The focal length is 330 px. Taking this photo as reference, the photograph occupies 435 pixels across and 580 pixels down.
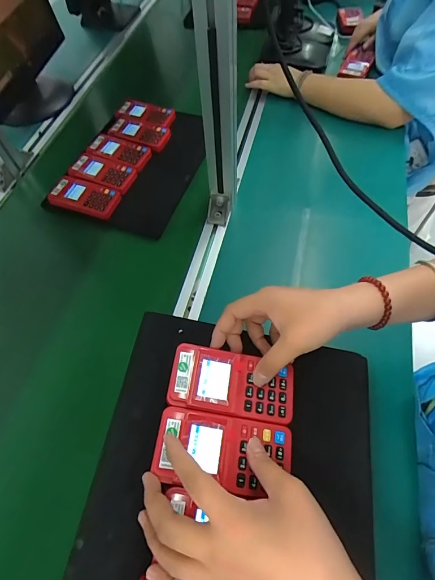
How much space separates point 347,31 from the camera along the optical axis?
879 millimetres

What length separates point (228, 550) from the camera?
0.214 m

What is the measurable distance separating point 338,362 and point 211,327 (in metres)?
0.149

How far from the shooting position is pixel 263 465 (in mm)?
270

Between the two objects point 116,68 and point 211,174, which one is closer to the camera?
point 211,174

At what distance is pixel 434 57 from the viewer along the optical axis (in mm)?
563

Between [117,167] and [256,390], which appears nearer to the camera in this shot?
[256,390]

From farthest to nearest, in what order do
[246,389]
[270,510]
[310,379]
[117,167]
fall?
[117,167]
[310,379]
[246,389]
[270,510]

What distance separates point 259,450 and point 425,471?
202mm

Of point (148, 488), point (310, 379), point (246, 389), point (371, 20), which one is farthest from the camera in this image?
point (371, 20)

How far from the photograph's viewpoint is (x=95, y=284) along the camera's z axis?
82.9 cm

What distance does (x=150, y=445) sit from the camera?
31.1 centimetres

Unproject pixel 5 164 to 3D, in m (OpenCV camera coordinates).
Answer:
(-0.407, -0.242, 0.633)

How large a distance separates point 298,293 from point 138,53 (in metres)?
1.044

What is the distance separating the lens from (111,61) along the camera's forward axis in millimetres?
957

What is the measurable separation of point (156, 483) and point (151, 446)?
0.044 meters

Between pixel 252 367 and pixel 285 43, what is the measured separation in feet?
2.809

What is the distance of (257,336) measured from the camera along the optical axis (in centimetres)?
35.7

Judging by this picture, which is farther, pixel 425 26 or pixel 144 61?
pixel 144 61

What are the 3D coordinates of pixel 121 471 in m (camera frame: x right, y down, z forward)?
(-0.086, 0.162, 0.295)

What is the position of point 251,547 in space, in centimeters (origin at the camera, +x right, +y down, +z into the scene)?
(2.2, 16.5, 21.2)

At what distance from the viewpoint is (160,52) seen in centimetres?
131.3

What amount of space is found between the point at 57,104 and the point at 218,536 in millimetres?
937
